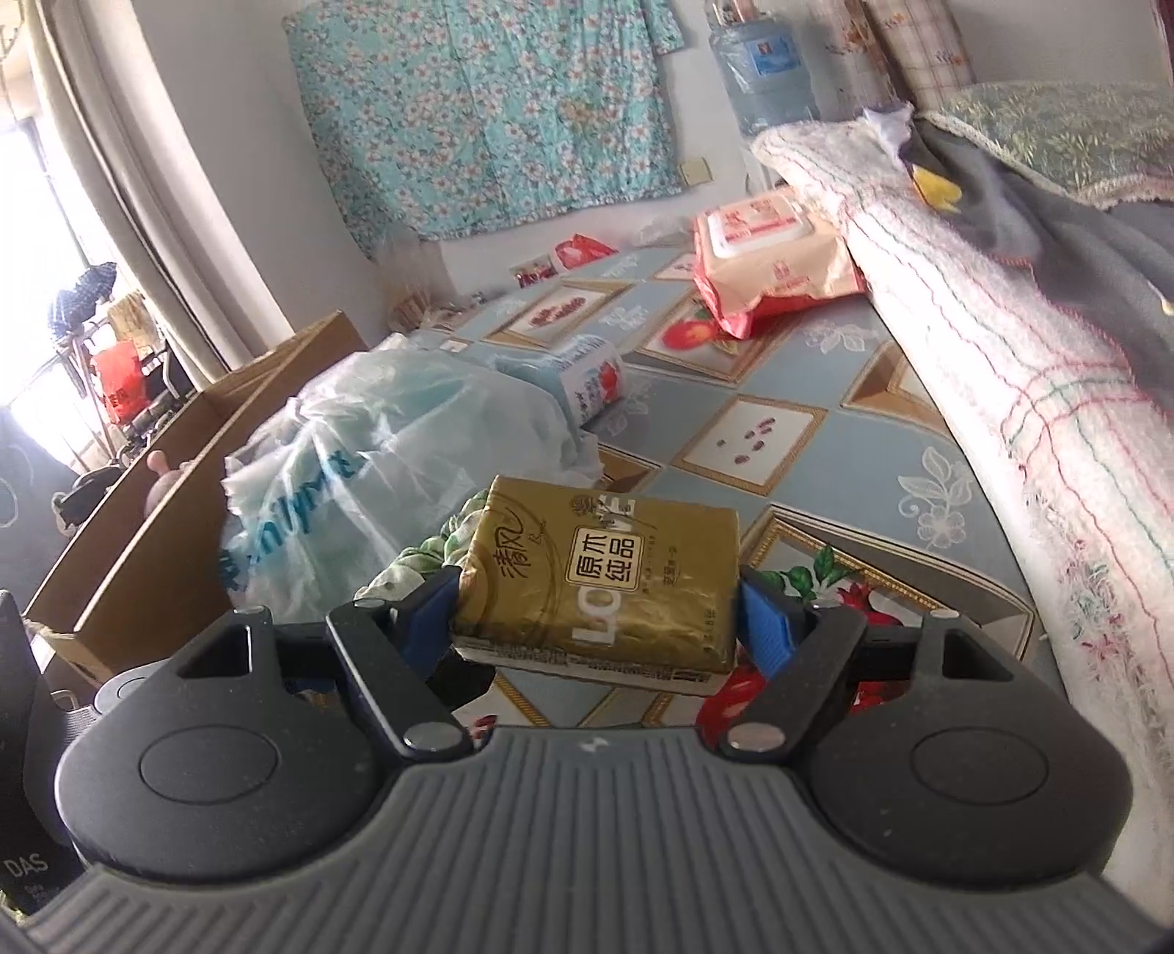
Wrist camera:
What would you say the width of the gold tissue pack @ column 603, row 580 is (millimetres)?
Just about 58 millimetres.
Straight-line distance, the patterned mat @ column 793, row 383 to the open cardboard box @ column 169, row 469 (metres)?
Around 0.583 metres, point to point.
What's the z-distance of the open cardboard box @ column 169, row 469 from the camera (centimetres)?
It's roughly 44.9 centimetres from the lens.
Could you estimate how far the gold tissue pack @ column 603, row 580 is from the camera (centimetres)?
About 11.4 centimetres from the camera.
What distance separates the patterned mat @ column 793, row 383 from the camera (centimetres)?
It's roughly 33.0 centimetres from the lens.
